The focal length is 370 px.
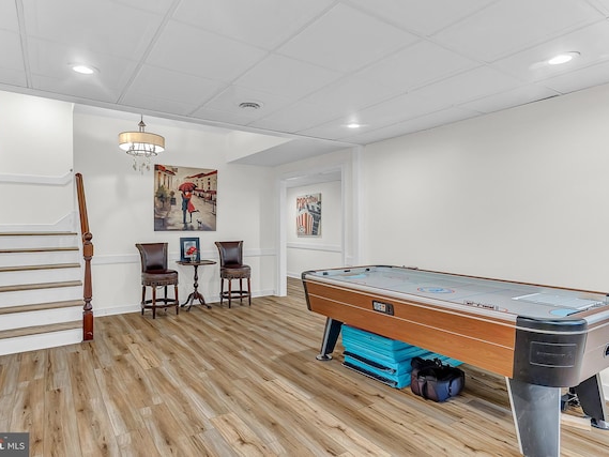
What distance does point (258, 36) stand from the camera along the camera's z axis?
2.07 metres

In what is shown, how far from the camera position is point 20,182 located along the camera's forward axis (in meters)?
4.90

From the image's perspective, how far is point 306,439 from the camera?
2.26 m

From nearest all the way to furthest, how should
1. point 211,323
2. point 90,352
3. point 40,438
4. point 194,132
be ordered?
1. point 40,438
2. point 90,352
3. point 211,323
4. point 194,132

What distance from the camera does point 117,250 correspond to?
5359 mm

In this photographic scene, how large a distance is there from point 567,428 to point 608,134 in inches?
83.0

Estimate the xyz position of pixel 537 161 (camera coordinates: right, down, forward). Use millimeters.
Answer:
(1989, -575, 3207)

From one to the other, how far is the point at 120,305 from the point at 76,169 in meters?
2.01

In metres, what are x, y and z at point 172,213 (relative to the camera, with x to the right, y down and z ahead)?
(-2.08, -0.24, 5.83)

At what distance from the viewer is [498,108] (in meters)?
3.39

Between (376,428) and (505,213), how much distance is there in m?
2.24

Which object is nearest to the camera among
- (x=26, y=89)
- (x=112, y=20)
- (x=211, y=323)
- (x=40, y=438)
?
(x=112, y=20)

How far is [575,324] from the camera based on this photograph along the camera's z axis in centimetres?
182

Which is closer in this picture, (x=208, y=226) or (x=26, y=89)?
(x=26, y=89)

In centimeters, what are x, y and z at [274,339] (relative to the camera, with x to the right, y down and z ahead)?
(-34, 126, 420)

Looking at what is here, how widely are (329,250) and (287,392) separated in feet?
17.1

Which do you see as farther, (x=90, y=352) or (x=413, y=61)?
(x=90, y=352)

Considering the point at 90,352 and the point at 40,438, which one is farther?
the point at 90,352

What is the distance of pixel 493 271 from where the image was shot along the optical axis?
353 centimetres

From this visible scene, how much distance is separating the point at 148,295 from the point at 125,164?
6.56 feet

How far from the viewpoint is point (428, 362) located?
119 inches

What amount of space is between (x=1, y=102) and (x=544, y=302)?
249 inches

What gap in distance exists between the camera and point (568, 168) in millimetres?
3022
